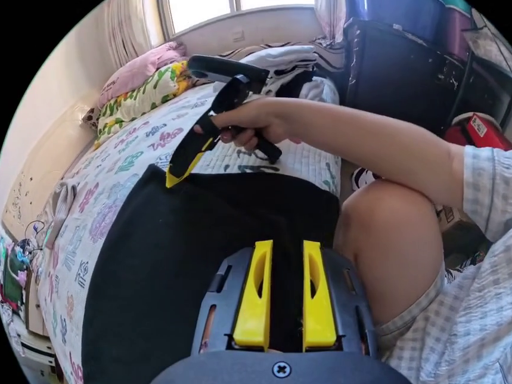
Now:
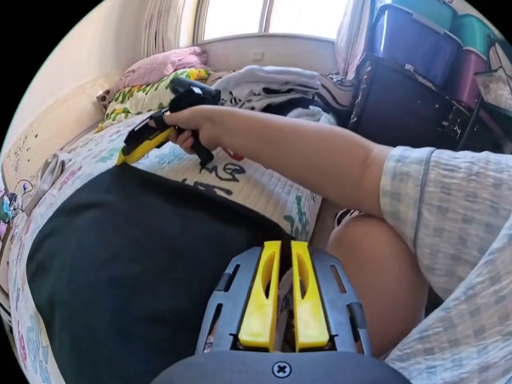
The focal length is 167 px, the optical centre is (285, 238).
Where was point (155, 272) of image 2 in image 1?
[213, 250]
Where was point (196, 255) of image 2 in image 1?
[253, 223]
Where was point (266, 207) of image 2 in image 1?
[303, 171]
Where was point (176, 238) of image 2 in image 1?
[225, 212]
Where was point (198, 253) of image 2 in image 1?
[253, 221]
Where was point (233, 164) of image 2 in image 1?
hidden
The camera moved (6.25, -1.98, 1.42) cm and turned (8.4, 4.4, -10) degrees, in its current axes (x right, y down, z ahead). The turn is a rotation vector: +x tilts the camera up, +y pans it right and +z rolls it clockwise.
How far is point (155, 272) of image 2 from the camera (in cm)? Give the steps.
In image 1: (213, 250)
Lens distortion: too large to triangulate
Depth by eye ≈ 18.8 cm
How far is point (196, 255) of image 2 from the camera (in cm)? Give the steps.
In image 1: (253, 223)
Lens distortion: too large to triangulate
Depth by eye ≈ 21.4 cm
